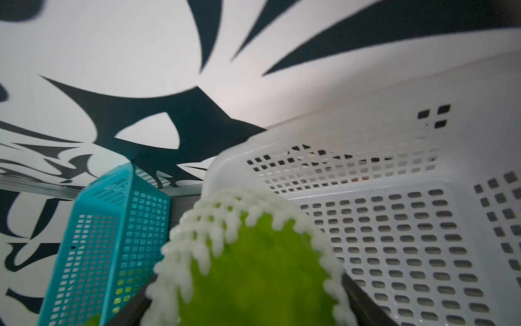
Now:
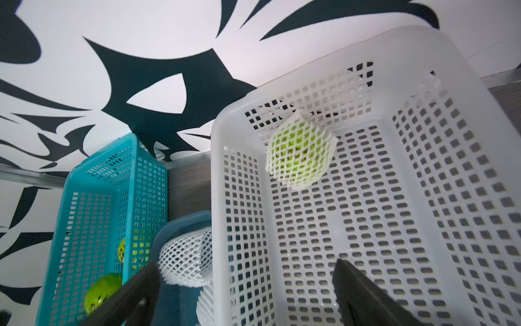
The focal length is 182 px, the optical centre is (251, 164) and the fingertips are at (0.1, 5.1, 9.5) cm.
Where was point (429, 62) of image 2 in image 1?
out of view
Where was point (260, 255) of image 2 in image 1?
out of view
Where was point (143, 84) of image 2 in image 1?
[127, 122]
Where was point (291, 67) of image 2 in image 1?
[310, 108]
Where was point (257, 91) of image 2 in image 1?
[264, 136]
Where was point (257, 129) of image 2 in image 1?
[264, 178]
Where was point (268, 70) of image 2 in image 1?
[277, 109]
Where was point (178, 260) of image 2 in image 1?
out of view
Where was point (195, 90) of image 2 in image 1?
[186, 128]
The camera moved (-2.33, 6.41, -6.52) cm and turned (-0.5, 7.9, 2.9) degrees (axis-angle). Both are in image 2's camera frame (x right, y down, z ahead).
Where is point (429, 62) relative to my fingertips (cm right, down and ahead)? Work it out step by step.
In image 1: out of view, so can't triangulate
Depth by eye ≈ 18.7 cm
Right of the camera ≈ 18.3 cm
Down from the camera ≈ -9.7 cm
Offset = (right, down, depth) − fingertips = (18.3, -9.7, 18.7) − (0.1, 5.1, 9.5) = (18.2, -14.8, 9.2) cm
Between the fingers? no
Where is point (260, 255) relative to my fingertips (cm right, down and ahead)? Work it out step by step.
In image 1: out of view, so can't triangulate
Depth by eye ≈ 24.9 cm
Right of the camera ≈ 1.3 cm
Down from the camera ≈ 11.6 cm
Offset = (right, down, depth) − fingertips = (1.3, 11.6, 24.9) − (0.1, 5.1, 9.5) = (1.2, 6.5, 15.4) cm
Between the fingers? no
